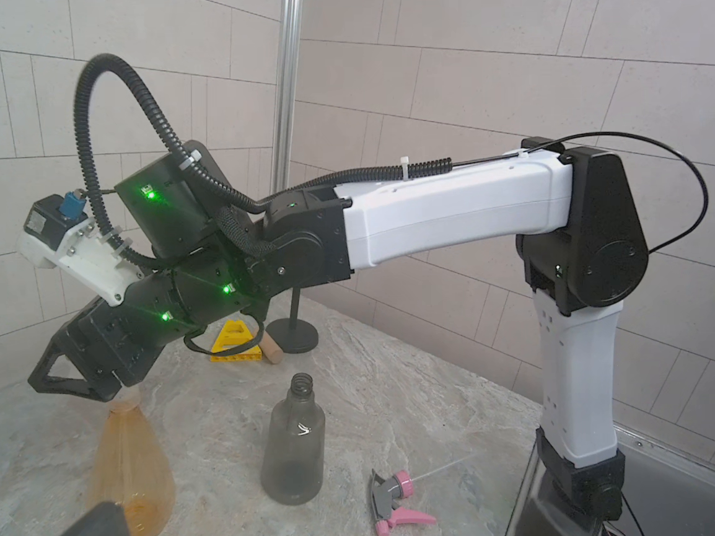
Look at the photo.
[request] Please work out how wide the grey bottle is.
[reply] 0.068 m
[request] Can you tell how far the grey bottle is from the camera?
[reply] 0.507 m
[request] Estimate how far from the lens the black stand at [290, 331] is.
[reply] 0.848 m
